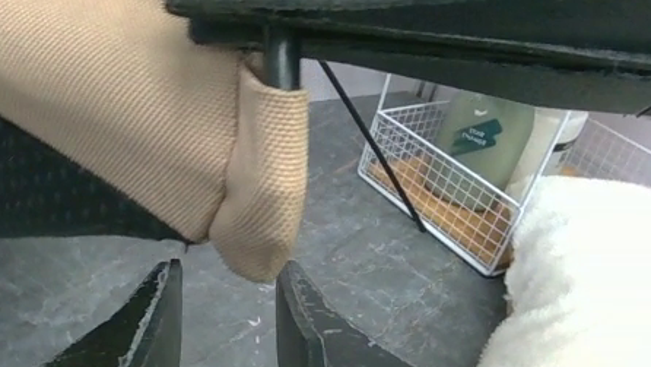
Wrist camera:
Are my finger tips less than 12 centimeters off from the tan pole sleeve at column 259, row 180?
Yes.
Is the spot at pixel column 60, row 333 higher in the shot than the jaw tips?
No.
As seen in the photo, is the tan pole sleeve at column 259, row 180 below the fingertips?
No.
